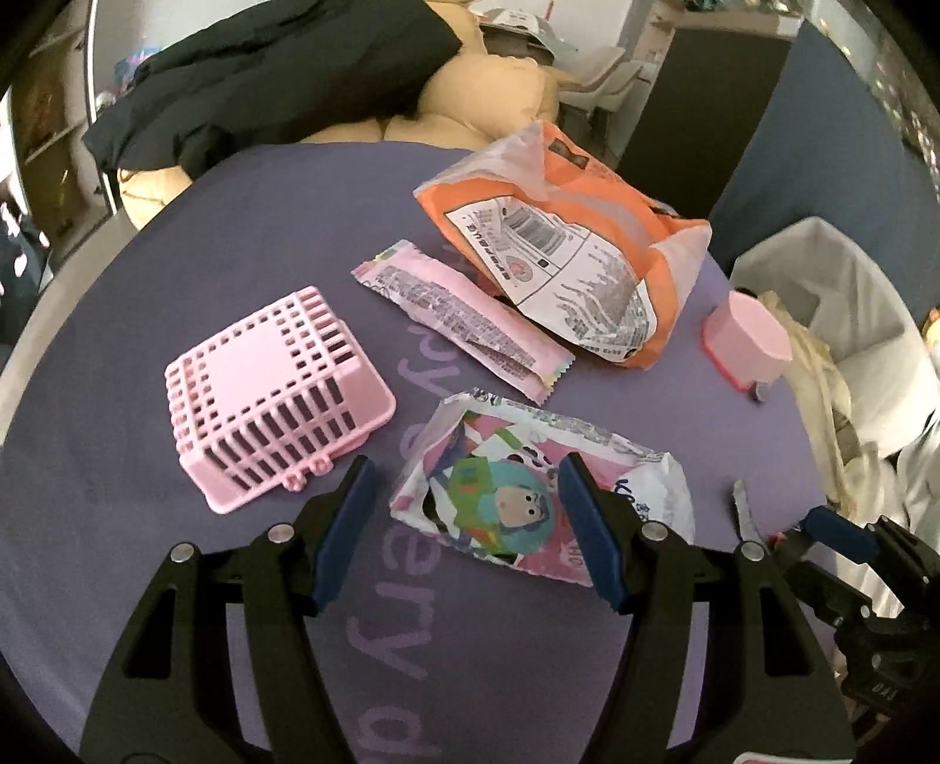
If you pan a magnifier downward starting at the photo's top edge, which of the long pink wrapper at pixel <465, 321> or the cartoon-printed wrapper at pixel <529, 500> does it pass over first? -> the long pink wrapper
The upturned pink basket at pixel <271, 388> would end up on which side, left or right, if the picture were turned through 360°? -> left
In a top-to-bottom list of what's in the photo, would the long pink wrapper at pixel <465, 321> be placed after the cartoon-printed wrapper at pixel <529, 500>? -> no
